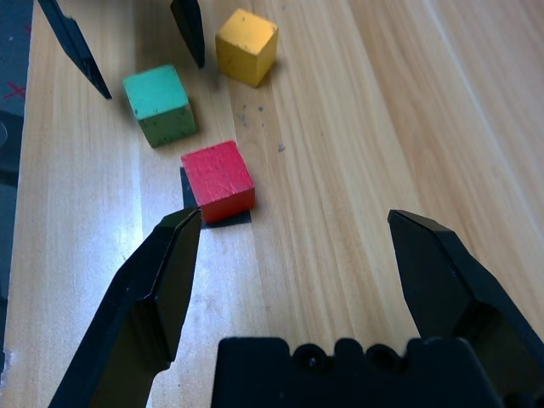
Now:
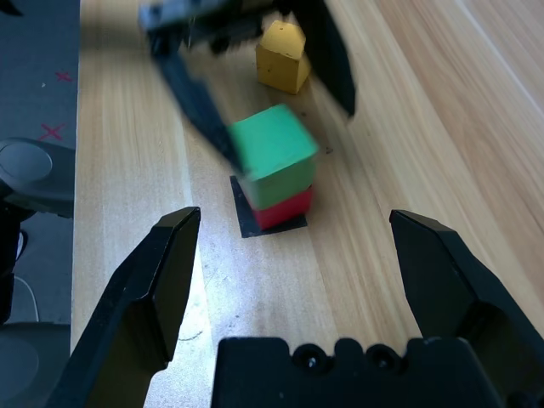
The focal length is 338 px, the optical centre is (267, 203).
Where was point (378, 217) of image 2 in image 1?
[321, 218]
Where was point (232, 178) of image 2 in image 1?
[181, 169]
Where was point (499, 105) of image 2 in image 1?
[450, 116]
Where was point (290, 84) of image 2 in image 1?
[249, 77]
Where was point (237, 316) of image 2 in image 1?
hidden
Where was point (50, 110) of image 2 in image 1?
[17, 67]
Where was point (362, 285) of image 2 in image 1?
[297, 283]
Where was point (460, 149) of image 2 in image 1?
[407, 157]
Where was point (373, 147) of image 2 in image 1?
[325, 148]
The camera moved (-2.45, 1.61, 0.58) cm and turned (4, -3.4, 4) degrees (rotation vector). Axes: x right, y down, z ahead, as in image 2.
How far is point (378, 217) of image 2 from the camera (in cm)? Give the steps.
Same point in image 1: (321, 218)
Lens distortion: small
Without the rotation = (321, 218) rotated by (-4, 3.4, -4) degrees = (344, 237)
Shift in x = 344 - 378 = -34 px
Pixels from centre = 344 - 267 = 77 px
Depth = (focal length × move right - pixels from centre × move ahead) / shift = (338 × (-2.45) - 77 × 0.58) / (-34) = (-828.1 - 44.66) / (-34) = -872.76 / (-34) = 25.7 cm
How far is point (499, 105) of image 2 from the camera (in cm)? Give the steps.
Same point in image 1: (450, 116)
Lens distortion: small
Without the rotation = (450, 116) rotated by (-4, 3.4, -4) degrees = (467, 125)
Shift in x = 467 - 499 = -32 px
Pixels from centre = 467 - 267 = 200 px
Depth = (focal length × move right - pixels from centre × move ahead) / shift = (338 × (-2.45) - 200 × 0.58) / (-32) = (-828.1 - 116) / (-32) = -944.1 / (-32) = 29.5 cm
